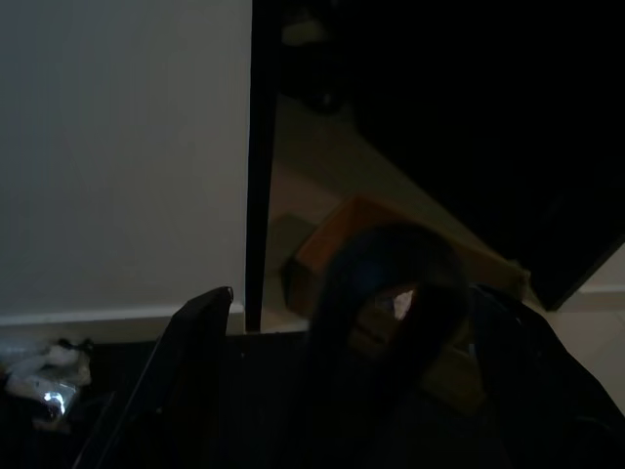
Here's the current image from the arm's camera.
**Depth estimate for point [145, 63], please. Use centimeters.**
~45.6 cm

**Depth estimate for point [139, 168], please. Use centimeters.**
~54.9 cm

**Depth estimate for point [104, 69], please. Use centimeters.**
~45.4 cm

